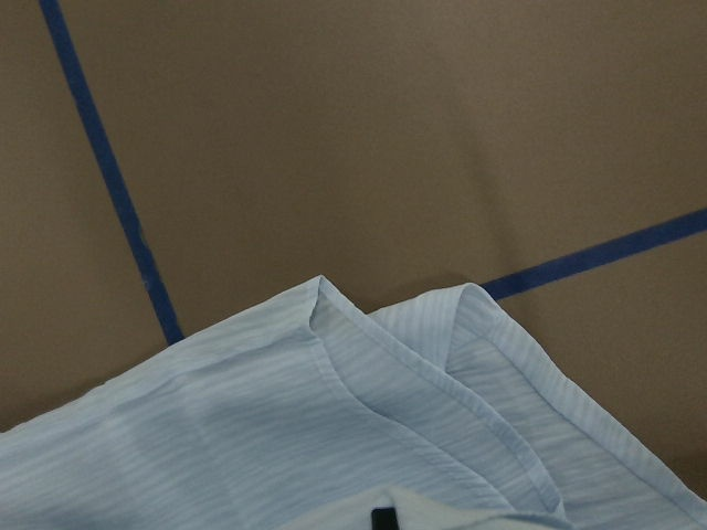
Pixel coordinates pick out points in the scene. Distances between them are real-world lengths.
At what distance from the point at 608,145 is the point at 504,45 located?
0.066m

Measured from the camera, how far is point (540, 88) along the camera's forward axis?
237mm

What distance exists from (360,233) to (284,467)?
0.124 meters

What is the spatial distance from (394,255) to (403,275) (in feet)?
0.035

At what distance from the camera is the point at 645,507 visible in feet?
0.780

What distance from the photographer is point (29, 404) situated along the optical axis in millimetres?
278

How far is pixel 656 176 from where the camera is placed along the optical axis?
231 mm

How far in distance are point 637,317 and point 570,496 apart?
0.297 feet

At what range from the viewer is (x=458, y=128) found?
0.243 meters

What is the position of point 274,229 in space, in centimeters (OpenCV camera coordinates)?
(-4.0, -1.7, 25.5)

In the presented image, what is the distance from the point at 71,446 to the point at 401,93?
24.7 cm

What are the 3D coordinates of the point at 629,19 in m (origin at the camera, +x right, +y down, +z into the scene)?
(0.124, -0.111, 0.231)

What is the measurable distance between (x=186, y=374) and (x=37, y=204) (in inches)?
4.78

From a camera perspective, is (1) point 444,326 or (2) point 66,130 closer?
(1) point 444,326

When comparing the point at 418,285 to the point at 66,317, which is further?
the point at 66,317

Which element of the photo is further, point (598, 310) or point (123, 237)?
point (123, 237)

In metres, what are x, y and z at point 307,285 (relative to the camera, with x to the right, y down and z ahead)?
(-0.023, 0.011, 0.249)

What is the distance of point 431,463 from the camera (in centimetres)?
24.9

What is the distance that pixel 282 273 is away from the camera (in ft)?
0.840

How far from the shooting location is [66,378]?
27.4 cm

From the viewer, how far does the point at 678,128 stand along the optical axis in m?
0.229
